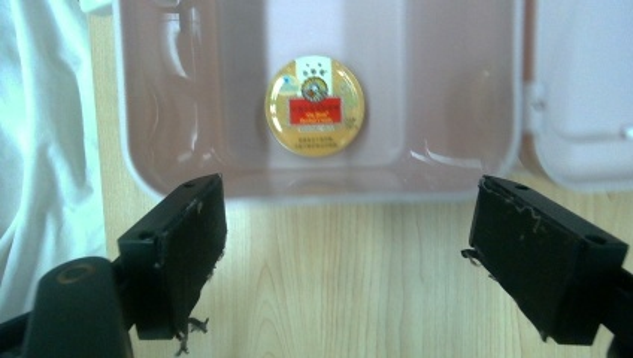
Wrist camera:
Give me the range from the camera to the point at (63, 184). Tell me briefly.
About 0.261 meters.
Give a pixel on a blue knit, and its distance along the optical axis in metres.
I can't answer that: there isn't a blue knit in the photo.
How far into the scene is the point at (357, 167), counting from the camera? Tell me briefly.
It's 0.256 meters away.
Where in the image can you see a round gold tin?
(314, 109)
